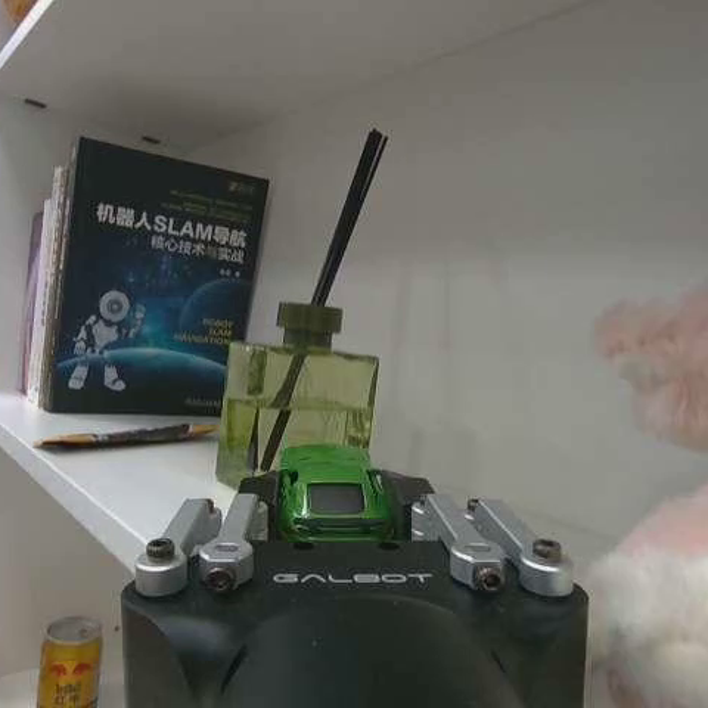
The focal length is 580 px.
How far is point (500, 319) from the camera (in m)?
0.39
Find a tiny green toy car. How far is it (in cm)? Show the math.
Location: (335, 494)
Edge pixels: (278, 493), (385, 493)
Size in the image = 385 − 278 = 107 px
Actual size ≈ 3.6 cm
Distance from the camera = focal length × actual size / size in the image = 580 × 3.6 / 107 = 19.5 cm
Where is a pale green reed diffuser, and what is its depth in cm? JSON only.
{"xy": [298, 390], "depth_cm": 34.8}
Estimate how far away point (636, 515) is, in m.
0.32
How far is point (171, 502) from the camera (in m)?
0.31
